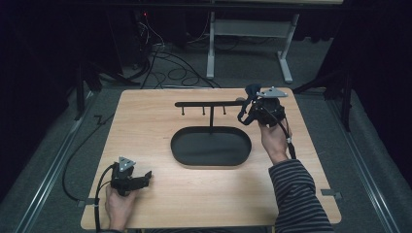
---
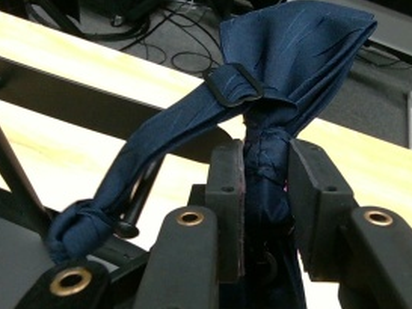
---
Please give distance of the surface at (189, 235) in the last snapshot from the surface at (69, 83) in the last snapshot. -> Approximately 83 mm.
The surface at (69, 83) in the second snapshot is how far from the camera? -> Approximately 121 mm.
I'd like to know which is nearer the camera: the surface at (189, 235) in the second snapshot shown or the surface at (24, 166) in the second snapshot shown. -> The surface at (189, 235) in the second snapshot shown.
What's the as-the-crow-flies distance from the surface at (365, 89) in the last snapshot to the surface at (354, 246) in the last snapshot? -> Approximately 1766 mm.
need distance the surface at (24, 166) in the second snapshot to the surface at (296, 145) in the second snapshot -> Approximately 302 mm.
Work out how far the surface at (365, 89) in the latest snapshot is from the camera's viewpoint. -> Approximately 1606 mm.
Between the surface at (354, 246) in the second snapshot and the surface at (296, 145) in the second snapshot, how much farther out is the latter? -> Approximately 29 mm.
